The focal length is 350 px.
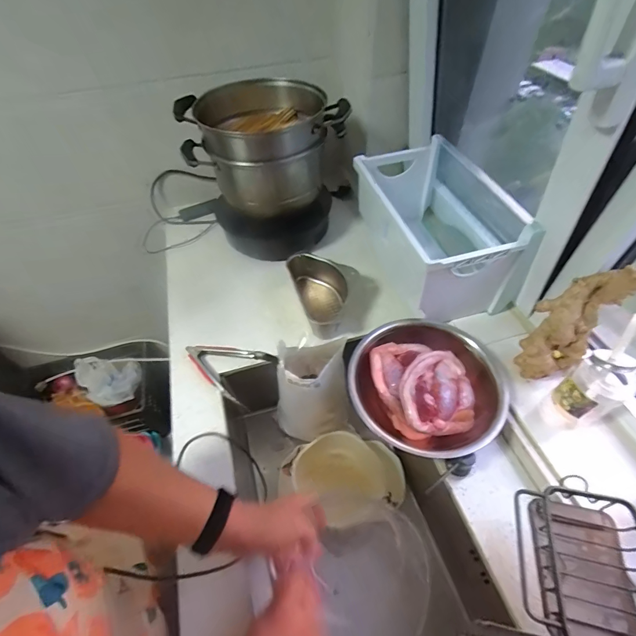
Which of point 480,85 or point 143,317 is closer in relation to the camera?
point 480,85

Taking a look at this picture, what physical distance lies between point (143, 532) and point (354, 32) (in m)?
1.03

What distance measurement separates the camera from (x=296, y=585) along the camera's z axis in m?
0.42

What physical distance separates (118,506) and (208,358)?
15.46 inches

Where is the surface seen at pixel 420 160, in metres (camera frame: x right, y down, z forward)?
(0.240, -0.369, 0.817)

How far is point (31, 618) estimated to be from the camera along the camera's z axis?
24.2 cm

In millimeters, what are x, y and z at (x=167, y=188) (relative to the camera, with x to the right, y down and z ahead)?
(-444, -384, 1032)

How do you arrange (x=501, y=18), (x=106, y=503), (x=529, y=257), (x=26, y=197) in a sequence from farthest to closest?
(x=26, y=197)
(x=501, y=18)
(x=529, y=257)
(x=106, y=503)

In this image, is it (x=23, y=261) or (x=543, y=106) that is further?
(x=23, y=261)

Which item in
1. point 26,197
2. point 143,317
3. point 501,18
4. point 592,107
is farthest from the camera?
point 143,317

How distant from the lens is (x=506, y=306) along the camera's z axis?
732 mm

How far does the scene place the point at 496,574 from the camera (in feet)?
1.66

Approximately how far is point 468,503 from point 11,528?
584mm

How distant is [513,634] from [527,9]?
967 mm

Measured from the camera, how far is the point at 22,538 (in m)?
0.29

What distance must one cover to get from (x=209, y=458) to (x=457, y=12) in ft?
3.27

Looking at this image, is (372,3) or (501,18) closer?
(501,18)

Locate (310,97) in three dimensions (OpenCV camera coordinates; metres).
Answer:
(-0.019, -0.527, 0.832)

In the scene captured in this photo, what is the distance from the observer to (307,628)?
1.289 feet

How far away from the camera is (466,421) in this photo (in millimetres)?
589

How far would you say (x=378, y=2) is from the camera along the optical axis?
2.497 feet

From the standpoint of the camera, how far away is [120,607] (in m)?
0.42

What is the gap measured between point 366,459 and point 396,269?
19.51 inches
